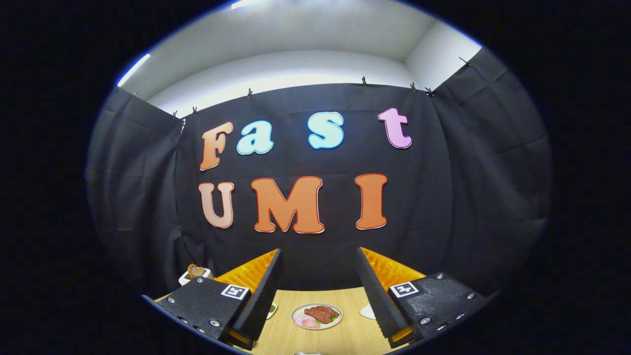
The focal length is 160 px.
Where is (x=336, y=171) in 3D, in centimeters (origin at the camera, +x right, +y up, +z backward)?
(8.1, 6.8, -75.9)

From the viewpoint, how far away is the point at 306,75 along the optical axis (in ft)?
3.011

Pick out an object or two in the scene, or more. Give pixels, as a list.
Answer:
- small white plate (298,311)
- light wooden worktop (344,335)

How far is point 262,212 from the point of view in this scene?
0.763 meters

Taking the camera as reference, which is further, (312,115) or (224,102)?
(224,102)

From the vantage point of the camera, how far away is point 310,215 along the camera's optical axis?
0.745 m

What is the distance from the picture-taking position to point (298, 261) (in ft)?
2.406

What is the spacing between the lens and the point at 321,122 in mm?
790

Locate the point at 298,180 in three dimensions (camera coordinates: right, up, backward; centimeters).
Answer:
(-9.8, 2.0, -75.8)

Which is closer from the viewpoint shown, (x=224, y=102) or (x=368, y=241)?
(x=368, y=241)

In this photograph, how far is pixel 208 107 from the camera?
0.879 meters

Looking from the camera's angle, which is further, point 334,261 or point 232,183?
point 232,183

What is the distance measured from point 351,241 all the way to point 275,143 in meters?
0.684

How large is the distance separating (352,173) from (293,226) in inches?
16.01

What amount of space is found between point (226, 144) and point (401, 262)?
127.6cm

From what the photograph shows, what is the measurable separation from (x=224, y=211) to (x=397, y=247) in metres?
0.979

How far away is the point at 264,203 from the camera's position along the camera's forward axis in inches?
30.11

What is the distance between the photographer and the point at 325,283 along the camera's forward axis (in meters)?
0.715
